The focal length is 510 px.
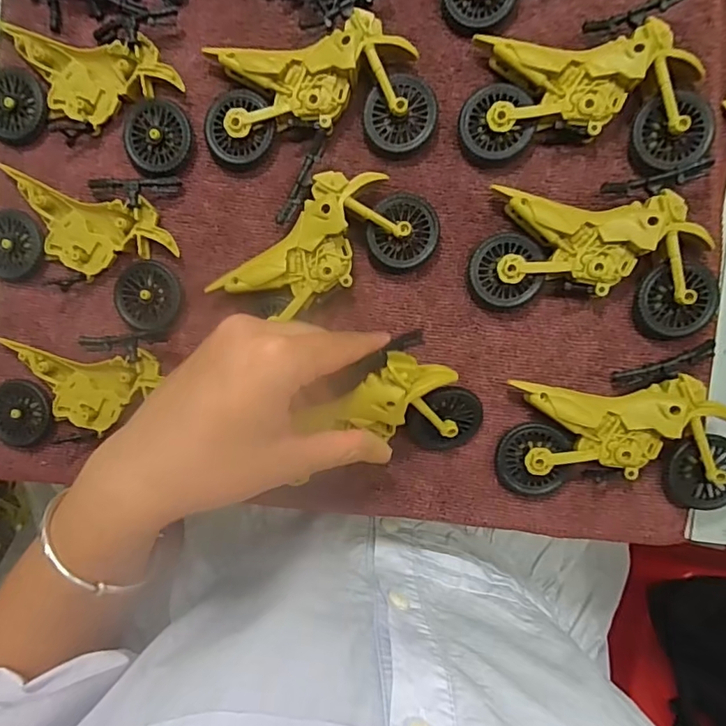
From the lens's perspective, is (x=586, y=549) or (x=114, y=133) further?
(x=586, y=549)

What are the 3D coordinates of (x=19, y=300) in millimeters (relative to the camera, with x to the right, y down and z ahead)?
(-195, -35, 280)

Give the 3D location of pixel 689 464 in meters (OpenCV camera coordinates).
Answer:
(0.165, 0.052, 0.272)

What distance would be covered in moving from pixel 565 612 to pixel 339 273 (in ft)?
0.94

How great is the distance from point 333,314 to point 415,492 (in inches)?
4.17

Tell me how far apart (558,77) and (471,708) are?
0.937 feet

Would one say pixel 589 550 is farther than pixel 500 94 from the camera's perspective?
Yes

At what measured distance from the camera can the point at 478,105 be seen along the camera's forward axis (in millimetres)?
272

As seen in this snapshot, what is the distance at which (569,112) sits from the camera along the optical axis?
26.6 cm

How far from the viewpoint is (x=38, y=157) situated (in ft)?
0.91

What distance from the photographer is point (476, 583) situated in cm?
30.3

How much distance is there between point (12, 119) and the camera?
0.897ft

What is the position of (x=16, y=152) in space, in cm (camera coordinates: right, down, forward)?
(-19.2, -11.6, 27.7)

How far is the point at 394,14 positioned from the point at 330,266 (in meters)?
0.14

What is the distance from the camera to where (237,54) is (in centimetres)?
26.3

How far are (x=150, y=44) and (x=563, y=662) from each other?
373 millimetres

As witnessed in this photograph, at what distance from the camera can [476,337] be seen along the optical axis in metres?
0.28

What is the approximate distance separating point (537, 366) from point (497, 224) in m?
0.08

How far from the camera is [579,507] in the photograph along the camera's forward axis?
276 mm

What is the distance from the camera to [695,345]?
271 millimetres
